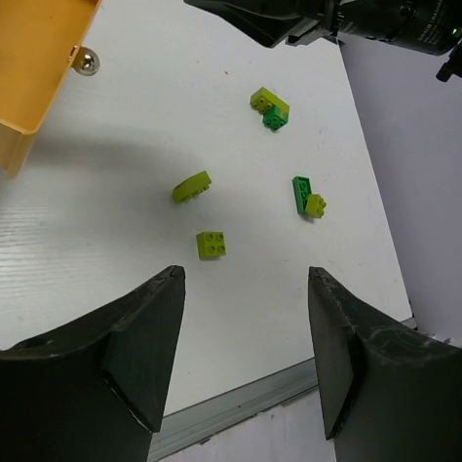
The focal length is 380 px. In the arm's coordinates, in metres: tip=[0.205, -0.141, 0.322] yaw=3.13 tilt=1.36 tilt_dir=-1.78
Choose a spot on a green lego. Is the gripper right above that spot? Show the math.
Green lego: at (211, 242)
Spot straight below the gripper: (38, 343)
Offset right in the image: about 0.172 m
Offset up in the image: about 0.141 m
Image right, in the arm's axes = (cos(yaw), sin(yaw)) = (cos(3.13), sin(3.13)) = (-1.000, 0.012)
Image up, in the arm's axes = (-sin(yaw), cos(yaw)) = (-0.012, -1.000)
Move = offset right * image right + offset up * image up = 0.172 * (-1.000, 0.012) + 0.141 * (-0.012, -1.000) = (-0.174, -0.139) m
Goal = tip + move = (0.205, -0.141) + (-0.174, -0.139) = (0.031, -0.280) m
Length of the move = sqrt((-0.174)^2 + (-0.139)^2) = 0.223 m
Lined up (within 0.02 m)? 0.223 >= 0.02, so no
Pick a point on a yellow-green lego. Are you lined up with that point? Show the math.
Yellow-green lego: at (198, 183)
Spot straight below the gripper: (38, 343)
Offset right in the image: about 0.137 m
Offset up in the image: about 0.209 m
Image right, in the arm's axes = (cos(yaw), sin(yaw)) = (cos(3.13), sin(3.13)) = (-1.000, 0.012)
Image up, in the arm's axes = (-sin(yaw), cos(yaw)) = (-0.012, -1.000)
Move = offset right * image right + offset up * image up = 0.137 * (-1.000, 0.012) + 0.209 * (-0.012, -1.000) = (-0.140, -0.207) m
Goal = tip + move = (0.205, -0.141) + (-0.140, -0.207) = (0.065, -0.348) m
Length of the move = sqrt((-0.140)^2 + (-0.207)^2) = 0.250 m
Lined up (within 0.02 m)? 0.250 >= 0.02, so no
